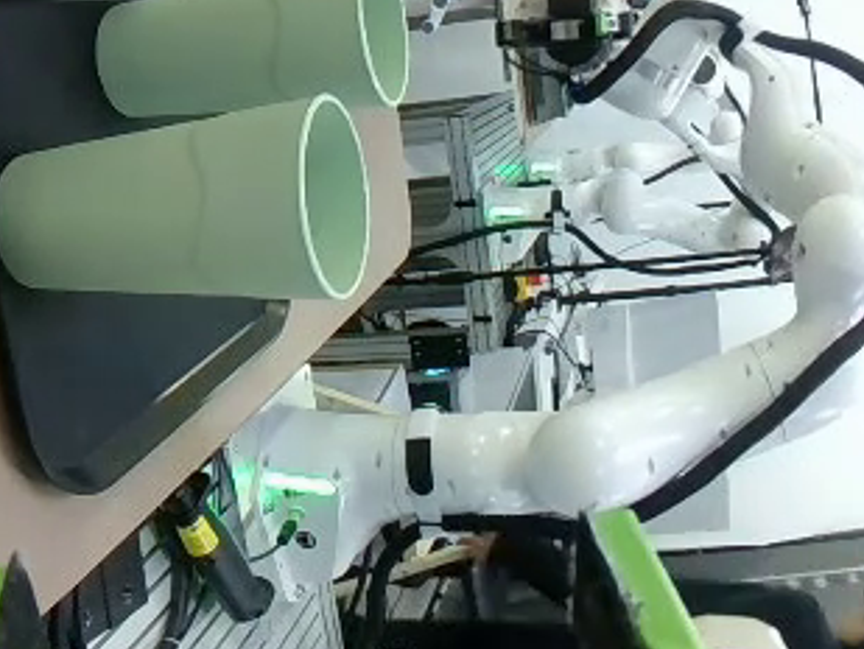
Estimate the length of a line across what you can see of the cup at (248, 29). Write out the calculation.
Physical span ~ 16.3 cm
Edges: (98, 37), (405, 22)
Span in the image = sqrt((405 - 98)**2 + (37 - 22)**2) = 307 px
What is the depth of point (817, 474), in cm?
363.8
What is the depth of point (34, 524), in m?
0.473
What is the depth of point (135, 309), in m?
0.589
